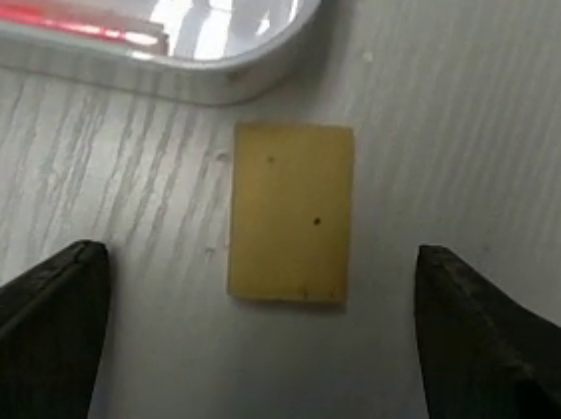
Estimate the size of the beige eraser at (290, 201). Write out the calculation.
Actual size ≈ 3.2 cm
Endpoints: (287, 301), (294, 124)
Apparent size = √((294 − 287)² + (301 − 124)²) = 177 px
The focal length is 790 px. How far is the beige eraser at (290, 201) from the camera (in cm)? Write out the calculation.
Distance = focal length × actual size ÷ apparent size = 790 × 3.2 ÷ 177 = 14.3 cm
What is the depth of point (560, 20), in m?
0.16
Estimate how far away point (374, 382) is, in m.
0.15
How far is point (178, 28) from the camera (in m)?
0.15
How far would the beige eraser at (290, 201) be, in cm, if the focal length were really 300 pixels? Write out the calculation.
Distance = focal length × actual size ÷ apparent size = 300 × 3.2 ÷ 177 = 5.4 cm
